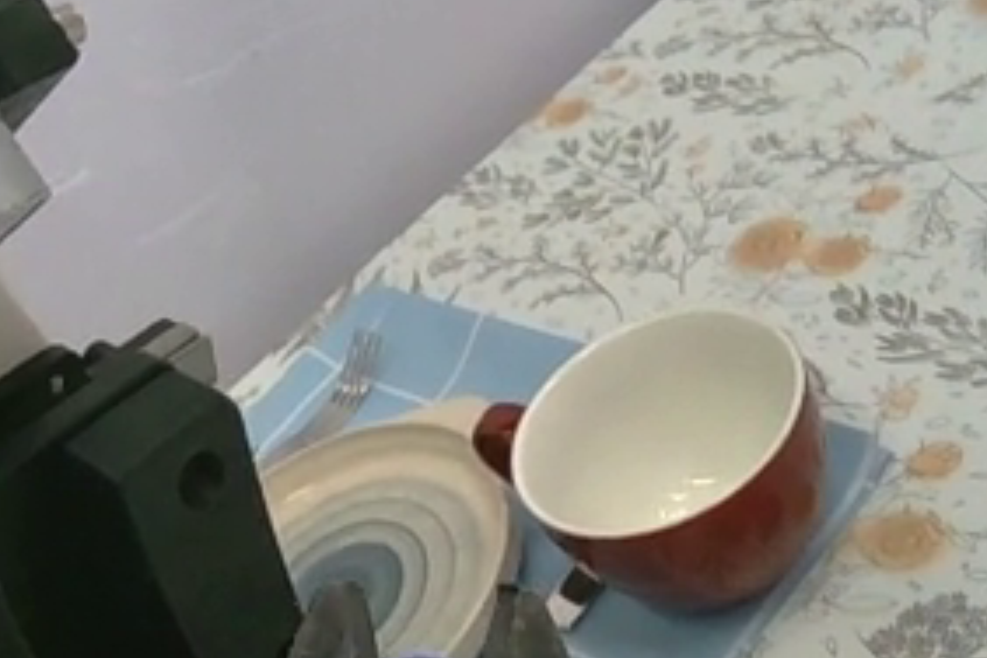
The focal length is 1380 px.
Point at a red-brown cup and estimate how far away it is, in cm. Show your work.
Pixel: (670, 460)
Edge pixels: (599, 339), (759, 594)
Size in the image = √((759 - 599)² + (594 - 339)²) = 301 px
Physical size ≈ 11.6 cm
Depth = focal length × physical size / size in the image = 1380 × 11.6 / 301 = 53.2 cm
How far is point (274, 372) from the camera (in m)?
0.791
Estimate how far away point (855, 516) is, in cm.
52.9
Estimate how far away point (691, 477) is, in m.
0.542
